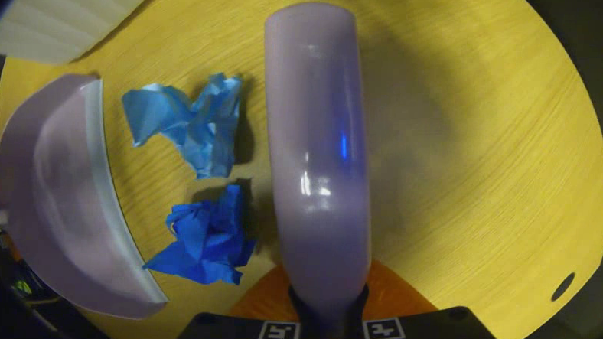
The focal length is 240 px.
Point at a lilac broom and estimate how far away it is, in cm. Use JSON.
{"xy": [316, 163], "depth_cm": 8.6}
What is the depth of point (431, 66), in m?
0.139
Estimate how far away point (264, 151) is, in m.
0.137
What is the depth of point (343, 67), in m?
0.087
